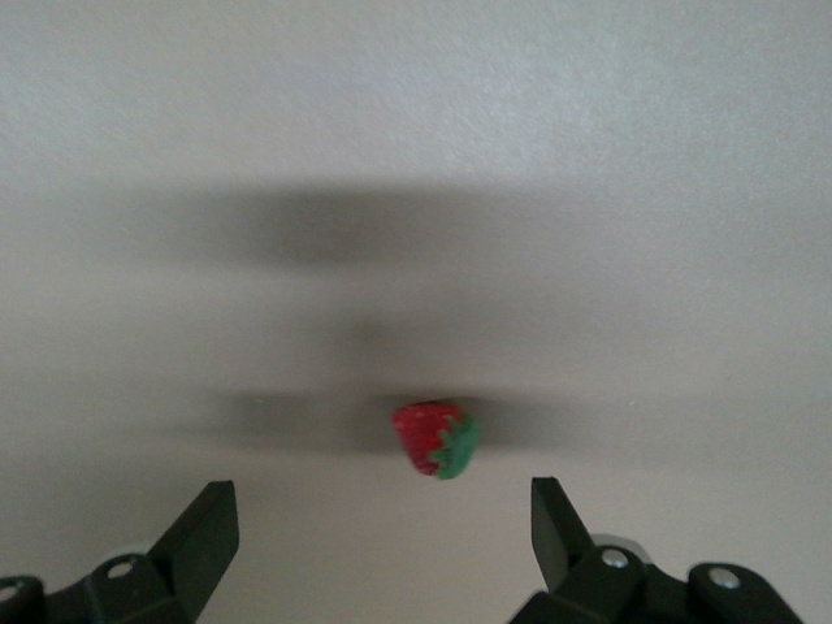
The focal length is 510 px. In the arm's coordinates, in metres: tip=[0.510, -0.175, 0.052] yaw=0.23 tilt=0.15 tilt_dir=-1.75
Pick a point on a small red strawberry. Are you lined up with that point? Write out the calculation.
Small red strawberry: pixel (437, 434)
Spot straight below the gripper: (400, 421)
Offset right in the image ≈ 0.016 m
Offset up in the image ≈ -0.003 m
Image right, in the arm's axes = (cos(yaw), sin(yaw)) = (cos(0.23), sin(0.23)) = (0.974, 0.228)
Image up, in the arm's axes = (-sin(yaw), cos(yaw)) = (-0.228, 0.974)
Move = offset right × image right + offset up × image up = 0.016 × (0.974, 0.228) + (-0.003) × (-0.228, 0.974) = (0.016, 0.001) m
New position = tip + move = (0.510, -0.175) + (0.016, 0.001) = (0.526, -0.174) m
Distance to move = √(0.016² + 0.001²) = 0.016 m
Lined up (within 0.02 m)? 0.016 < 0.02, so yes
